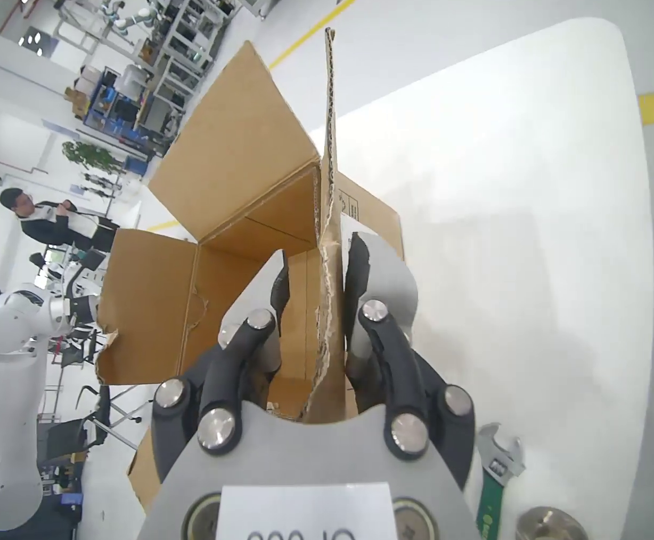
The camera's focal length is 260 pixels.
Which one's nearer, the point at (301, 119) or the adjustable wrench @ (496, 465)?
The adjustable wrench @ (496, 465), by the look of it.
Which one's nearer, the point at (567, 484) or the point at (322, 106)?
The point at (567, 484), by the look of it.
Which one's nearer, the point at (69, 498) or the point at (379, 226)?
The point at (379, 226), by the look of it.
